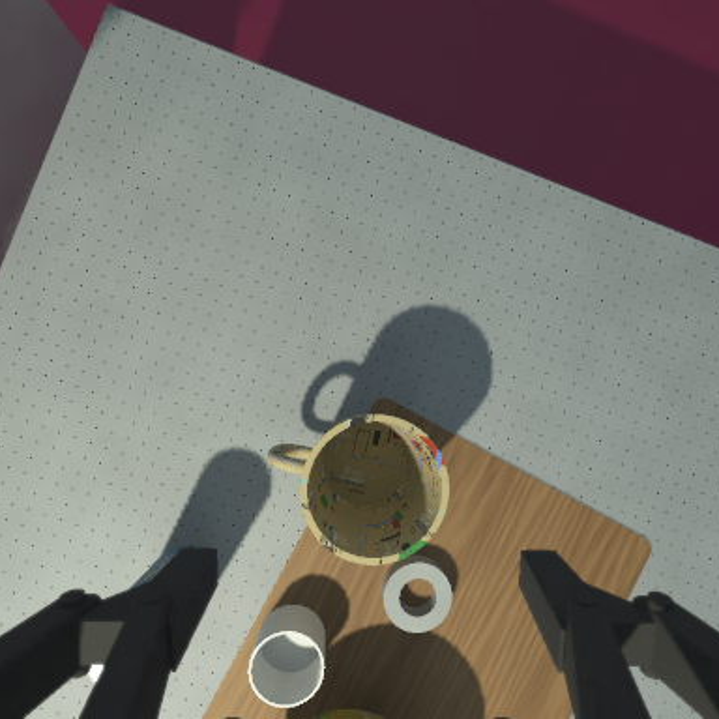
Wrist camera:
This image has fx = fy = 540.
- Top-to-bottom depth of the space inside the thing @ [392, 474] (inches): 4.4
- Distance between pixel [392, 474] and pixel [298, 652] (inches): 6.7
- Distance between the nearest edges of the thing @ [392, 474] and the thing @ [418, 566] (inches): 1.9
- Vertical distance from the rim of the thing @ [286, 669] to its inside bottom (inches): 1.8
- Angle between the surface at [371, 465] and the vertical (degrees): 90
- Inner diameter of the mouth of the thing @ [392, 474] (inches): 3.5
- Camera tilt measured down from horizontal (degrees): 87
